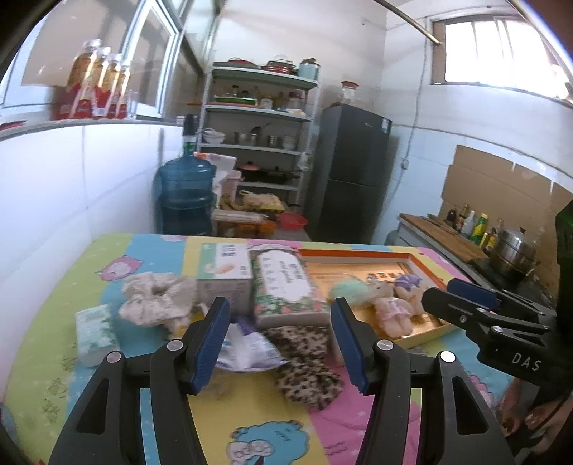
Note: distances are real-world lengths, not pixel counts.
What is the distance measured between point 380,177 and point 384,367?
227.6 centimetres

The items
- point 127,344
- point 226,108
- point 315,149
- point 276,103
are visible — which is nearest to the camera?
point 127,344

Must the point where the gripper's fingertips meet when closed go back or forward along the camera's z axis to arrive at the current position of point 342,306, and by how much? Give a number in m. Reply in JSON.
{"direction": "back", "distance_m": 0.023}

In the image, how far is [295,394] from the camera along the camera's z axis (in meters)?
0.173

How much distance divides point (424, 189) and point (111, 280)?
6.948 feet

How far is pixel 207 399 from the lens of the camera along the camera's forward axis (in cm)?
16.8

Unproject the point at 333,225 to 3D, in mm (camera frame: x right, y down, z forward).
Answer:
(498, -192, 2132)

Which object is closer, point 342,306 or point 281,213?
point 342,306

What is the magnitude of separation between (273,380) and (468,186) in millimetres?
1766

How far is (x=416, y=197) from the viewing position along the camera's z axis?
173.2 centimetres

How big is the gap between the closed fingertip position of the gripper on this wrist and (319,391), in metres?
0.124

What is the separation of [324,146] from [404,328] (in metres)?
2.068

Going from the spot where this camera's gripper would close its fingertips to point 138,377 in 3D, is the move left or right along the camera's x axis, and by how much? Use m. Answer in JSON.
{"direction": "left", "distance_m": 0.053}

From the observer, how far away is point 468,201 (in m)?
1.163

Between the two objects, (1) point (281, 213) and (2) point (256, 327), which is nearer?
(2) point (256, 327)

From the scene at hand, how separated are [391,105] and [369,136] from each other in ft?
2.330

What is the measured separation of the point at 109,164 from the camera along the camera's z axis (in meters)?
0.421

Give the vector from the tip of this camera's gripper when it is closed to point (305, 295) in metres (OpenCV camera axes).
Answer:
(0.026, 0.024, 0.119)

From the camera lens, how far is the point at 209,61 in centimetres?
137.7

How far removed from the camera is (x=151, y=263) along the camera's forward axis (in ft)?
1.122

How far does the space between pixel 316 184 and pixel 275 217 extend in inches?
38.53

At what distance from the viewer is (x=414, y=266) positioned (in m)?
0.453

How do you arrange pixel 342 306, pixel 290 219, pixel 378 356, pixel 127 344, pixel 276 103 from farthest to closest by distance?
pixel 276 103 > pixel 290 219 > pixel 127 344 > pixel 342 306 > pixel 378 356

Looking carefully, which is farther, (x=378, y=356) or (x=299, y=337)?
(x=299, y=337)

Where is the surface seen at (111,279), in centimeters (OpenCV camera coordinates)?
(-28.3, 5.7, 28.3)

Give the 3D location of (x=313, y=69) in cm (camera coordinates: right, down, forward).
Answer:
(28.2, -161.6, 154.8)

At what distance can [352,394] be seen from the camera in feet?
0.631
